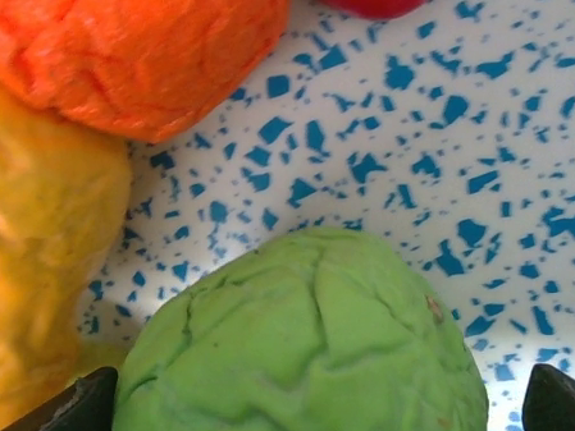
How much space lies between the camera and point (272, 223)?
0.130m

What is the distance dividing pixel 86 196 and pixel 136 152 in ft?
0.132

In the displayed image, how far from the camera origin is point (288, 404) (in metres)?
0.075

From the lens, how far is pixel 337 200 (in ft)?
0.406

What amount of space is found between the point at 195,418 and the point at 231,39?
0.061m

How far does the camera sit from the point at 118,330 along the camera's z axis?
0.497ft

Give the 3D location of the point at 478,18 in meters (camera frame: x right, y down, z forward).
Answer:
(0.041, -0.043, 0.106)

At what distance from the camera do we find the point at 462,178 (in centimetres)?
11.4

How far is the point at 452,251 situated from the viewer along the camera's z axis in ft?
0.387

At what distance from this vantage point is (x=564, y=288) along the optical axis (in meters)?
0.112

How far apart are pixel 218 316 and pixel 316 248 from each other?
0.025 m

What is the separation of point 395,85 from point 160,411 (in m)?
0.083

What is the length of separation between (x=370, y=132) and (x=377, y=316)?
1.92 inches

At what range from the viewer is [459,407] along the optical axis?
0.086m

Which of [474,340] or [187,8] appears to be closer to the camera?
[187,8]

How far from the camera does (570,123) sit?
0.104 m

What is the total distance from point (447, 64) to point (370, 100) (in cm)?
1.9

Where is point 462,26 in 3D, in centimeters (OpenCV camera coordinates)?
(3.8, -4.2, 10.7)

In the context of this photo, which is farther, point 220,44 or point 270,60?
point 270,60

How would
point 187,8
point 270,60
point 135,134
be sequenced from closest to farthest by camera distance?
1. point 187,8
2. point 135,134
3. point 270,60

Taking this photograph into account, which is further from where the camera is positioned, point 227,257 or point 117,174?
point 227,257

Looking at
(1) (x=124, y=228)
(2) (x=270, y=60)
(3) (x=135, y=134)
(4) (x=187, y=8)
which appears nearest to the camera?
(4) (x=187, y=8)

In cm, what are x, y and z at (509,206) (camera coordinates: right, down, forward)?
(5.1, -0.2, 11.2)
